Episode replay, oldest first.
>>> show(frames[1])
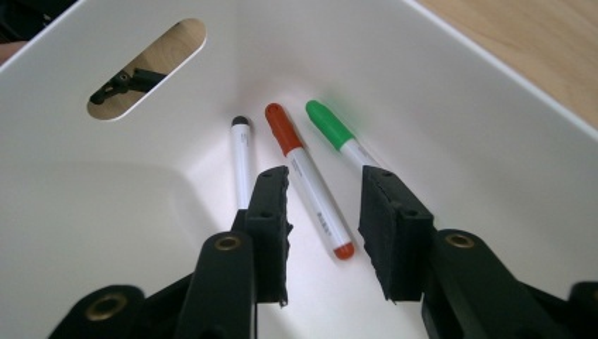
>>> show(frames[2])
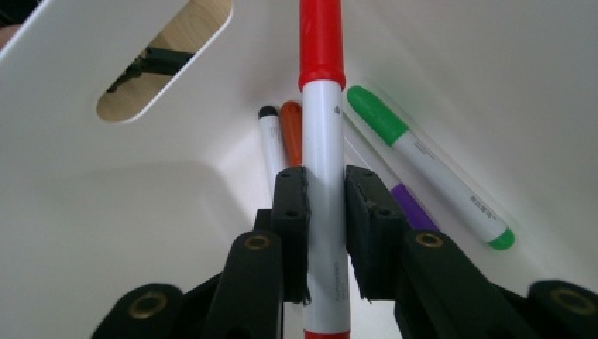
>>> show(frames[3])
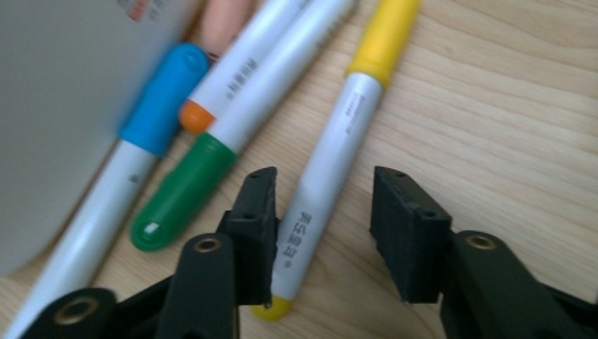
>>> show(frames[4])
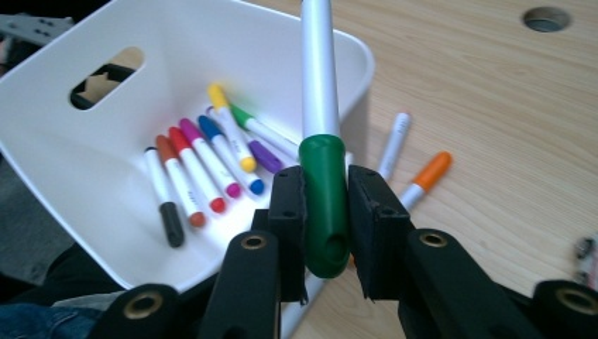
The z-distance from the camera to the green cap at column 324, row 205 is 9.1cm.
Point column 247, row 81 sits 33.1cm from the camera.
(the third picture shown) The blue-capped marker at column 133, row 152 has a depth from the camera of 11.5cm.
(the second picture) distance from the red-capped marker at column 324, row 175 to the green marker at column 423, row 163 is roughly 11.0cm
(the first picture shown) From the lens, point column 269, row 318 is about 22.1cm away.
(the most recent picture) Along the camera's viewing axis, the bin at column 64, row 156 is 27.0cm out.
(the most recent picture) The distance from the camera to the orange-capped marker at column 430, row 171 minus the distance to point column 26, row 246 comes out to -79.2cm.
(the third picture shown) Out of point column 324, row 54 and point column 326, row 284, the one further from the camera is point column 324, row 54.
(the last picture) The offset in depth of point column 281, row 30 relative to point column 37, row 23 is -9.6cm.
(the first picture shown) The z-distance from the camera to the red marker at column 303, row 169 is 23.2cm.
